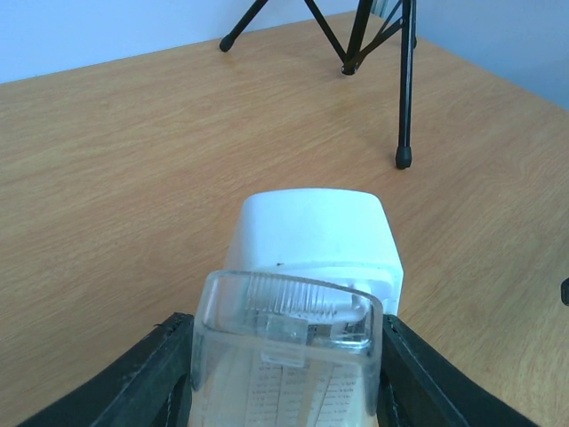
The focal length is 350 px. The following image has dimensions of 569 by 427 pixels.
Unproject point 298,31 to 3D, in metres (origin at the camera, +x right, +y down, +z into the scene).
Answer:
(0.031, -0.338, 0.653)

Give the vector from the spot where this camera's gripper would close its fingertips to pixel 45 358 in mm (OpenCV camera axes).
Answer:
(-165, 69, 144)

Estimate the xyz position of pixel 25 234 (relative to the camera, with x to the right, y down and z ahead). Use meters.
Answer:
(-0.226, 0.021, 0.303)

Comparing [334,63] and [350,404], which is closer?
[350,404]

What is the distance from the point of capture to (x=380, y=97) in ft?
1.715

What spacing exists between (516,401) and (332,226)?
26.7 cm

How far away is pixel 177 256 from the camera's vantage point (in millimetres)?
305

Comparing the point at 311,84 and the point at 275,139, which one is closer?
the point at 275,139

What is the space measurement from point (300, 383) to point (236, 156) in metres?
0.341

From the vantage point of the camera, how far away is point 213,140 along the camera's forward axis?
1.362 feet

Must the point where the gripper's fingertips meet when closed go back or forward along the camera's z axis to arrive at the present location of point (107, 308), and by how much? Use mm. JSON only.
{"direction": "forward", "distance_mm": 172}

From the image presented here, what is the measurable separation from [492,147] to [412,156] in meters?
0.127

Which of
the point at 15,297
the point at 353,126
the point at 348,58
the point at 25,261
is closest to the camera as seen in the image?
the point at 15,297

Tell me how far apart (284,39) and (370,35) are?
0.185 metres

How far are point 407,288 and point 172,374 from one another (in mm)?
275

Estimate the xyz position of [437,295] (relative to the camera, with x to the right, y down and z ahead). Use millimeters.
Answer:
(138, 75, 306)

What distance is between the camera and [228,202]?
353mm

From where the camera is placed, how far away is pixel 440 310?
0.297 m

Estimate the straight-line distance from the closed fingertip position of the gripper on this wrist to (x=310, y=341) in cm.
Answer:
1.8

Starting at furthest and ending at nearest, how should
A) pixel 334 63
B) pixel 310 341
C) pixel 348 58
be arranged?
1. pixel 334 63
2. pixel 348 58
3. pixel 310 341

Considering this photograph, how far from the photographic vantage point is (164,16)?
521mm

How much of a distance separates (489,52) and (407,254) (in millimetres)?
525

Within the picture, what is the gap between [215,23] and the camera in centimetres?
57.8

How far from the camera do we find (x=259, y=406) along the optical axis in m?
0.082

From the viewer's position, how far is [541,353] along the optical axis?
0.280 m

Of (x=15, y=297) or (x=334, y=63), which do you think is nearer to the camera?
(x=15, y=297)

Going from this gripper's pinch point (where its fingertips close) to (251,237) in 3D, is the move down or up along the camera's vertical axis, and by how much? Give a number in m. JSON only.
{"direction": "up", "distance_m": 0.027}
